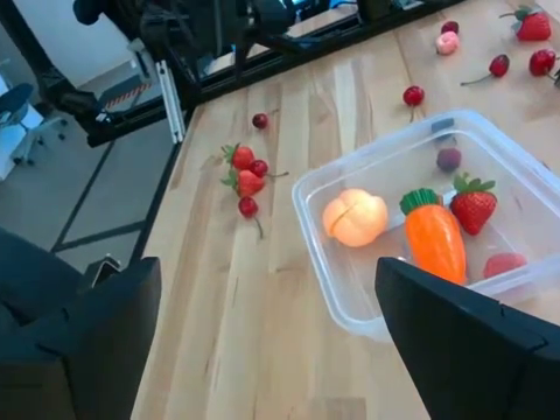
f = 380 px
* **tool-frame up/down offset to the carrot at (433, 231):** 6.2 centimetres down
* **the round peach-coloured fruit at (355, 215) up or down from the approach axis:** down
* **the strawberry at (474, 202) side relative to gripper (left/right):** right
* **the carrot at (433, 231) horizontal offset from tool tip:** 13.5 centimetres right
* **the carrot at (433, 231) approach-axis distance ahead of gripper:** 17.1 centimetres
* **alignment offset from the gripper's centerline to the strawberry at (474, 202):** 17.3 centimetres right, 4.5 centimetres down
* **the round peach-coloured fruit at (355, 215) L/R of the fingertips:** right
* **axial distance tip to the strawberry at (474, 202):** 18.8 centimetres
